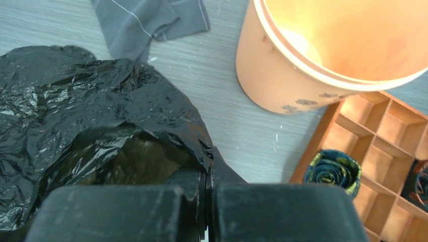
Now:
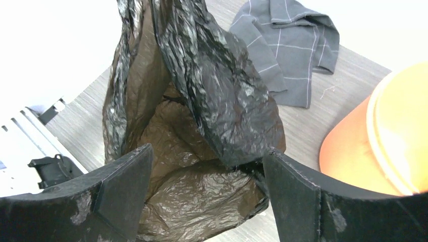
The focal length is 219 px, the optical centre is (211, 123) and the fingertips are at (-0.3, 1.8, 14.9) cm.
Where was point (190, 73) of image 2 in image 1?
out of view
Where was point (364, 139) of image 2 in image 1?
[263, 34]
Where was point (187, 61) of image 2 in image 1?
out of view
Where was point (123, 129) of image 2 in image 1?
out of view
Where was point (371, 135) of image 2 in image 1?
[266, 26]
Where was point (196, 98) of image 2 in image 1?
out of view
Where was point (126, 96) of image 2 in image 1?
out of view
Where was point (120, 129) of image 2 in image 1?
out of view
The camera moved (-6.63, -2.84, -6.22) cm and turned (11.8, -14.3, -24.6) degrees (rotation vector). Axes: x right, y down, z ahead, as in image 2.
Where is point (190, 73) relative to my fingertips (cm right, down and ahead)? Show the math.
In image 1: out of view, so can't triangulate
Estimated depth ≈ 19.3 cm
Right of the camera = (x − centre x) × depth / focal length = (190 − 211) × 19.3 / 219 = -1.9 cm
Down from the camera = (y − centre y) × depth / focal length = (73 − 123) × 19.3 / 219 = -4.4 cm
From the fingertips = (right, down, depth) − fingertips = (-1.9, -4.4, 19.3) − (-0.3, 1.8, 14.9) = (-1.6, -6.2, 4.4) cm
Between the fingers? no
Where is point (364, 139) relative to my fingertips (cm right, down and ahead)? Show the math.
In image 1: (263, 34)
Lens distortion: small
With the camera's turn undone = (263, 34) rotated by (-11.8, 14.3, 24.6) degrees = (346, 118)
Parallax in y = 118 − 139 = -21 px
Pixels from centre = 118 − 123 = -5 px
Depth = (focal length × move down − pixels from centre × move ahead) / parallax = (219 × (-2.84) − (-5) × (-6.22)) / (-21) = (-621.96 − 31.1) / (-21) = -653.06 / (-21) = 31.1 cm
Right of the camera ≈ 22.1 cm
Down from the camera ≈ 2.3 cm
From the fingertips = (right, down, depth) − fingertips = (22.1, 2.3, 31.1) − (-0.3, 1.8, 14.9) = (22.4, 0.5, 16.2) cm
Between the fingers? no
